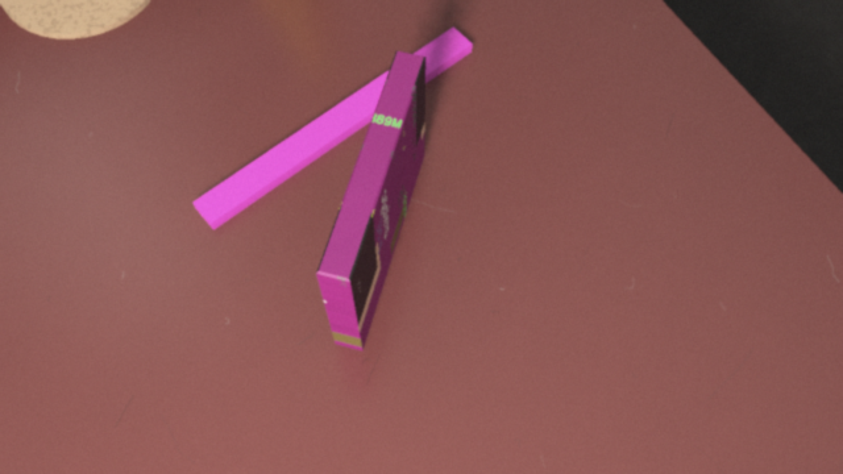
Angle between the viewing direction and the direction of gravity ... 27°
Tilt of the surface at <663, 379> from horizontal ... 0°
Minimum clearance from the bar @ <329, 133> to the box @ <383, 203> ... 2.4 centimeters
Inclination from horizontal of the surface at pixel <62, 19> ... 0°
